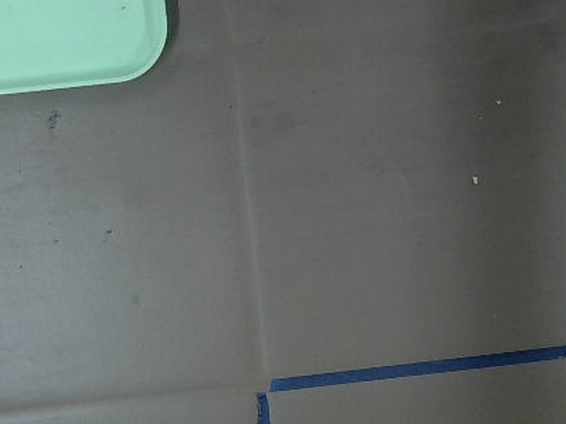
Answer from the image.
Operator: What distance separates the point at (31, 339) from the camera?
Robot: It's 0.437 m away.
Operator: I'd like to know the distance between the point at (258, 333) and the point at (31, 339).
Robot: Estimated: 0.162 m.
Operator: Looking at this photo, what's the depth of the point at (118, 142)?
Robot: About 0.417 m from the camera.
Operator: what depth is the point at (298, 152) at
Robot: About 0.433 m.
Operator: Depth estimate for the point at (258, 333), please.
Robot: 0.456 m, roughly.
Operator: Estimate how far from the lens the point at (465, 84) is.
Robot: 0.436 m, roughly.
Operator: Give me the range from the camera to the point at (309, 343).
Robot: Roughly 0.462 m.
Operator: dist the point at (105, 82) to the point at (118, 142)?
Robot: It comes to 0.039 m.
